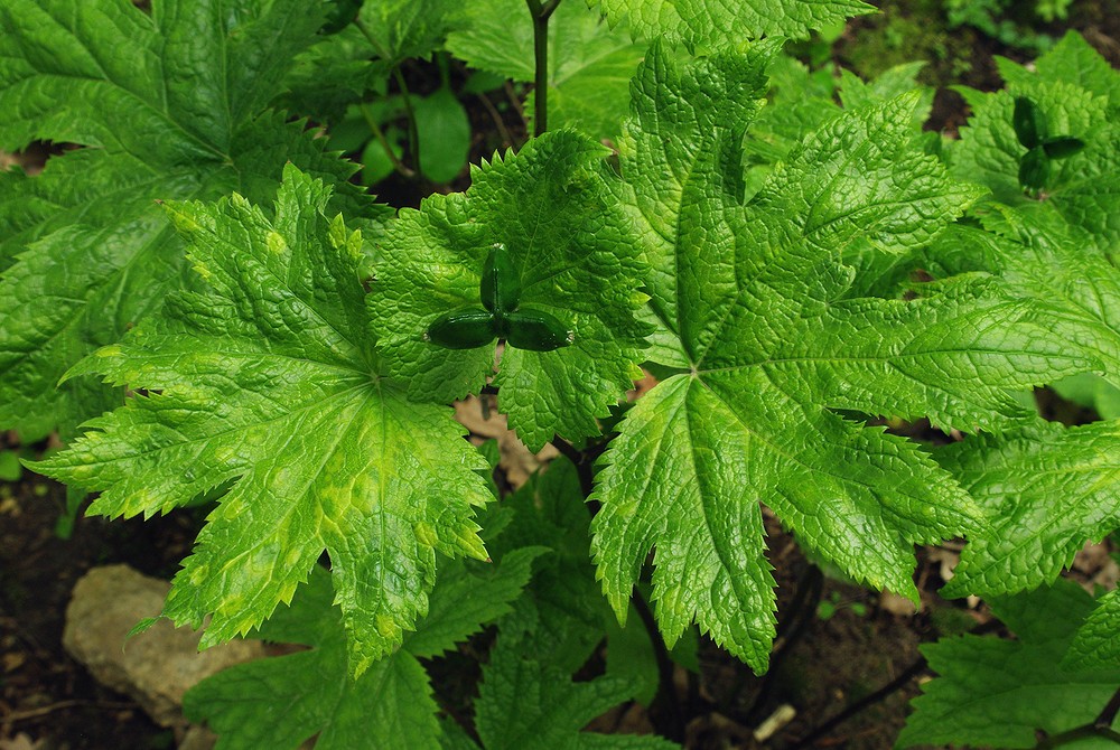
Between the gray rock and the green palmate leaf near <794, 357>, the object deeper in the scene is the gray rock.
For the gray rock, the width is 6.2 centimetres.
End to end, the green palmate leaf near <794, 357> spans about 18.7 centimetres.
